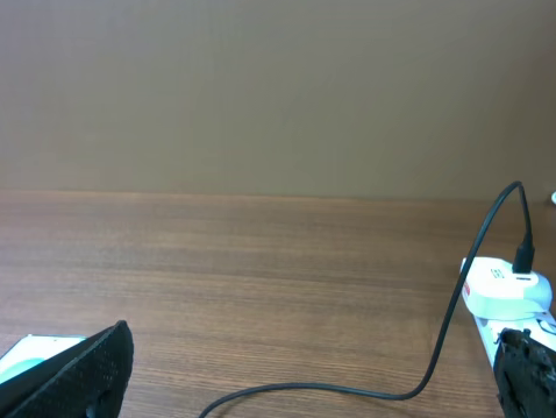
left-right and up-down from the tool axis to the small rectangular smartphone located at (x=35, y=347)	256 millimeters to the left, then 186 millimeters down
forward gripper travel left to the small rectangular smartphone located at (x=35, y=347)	183 millimeters
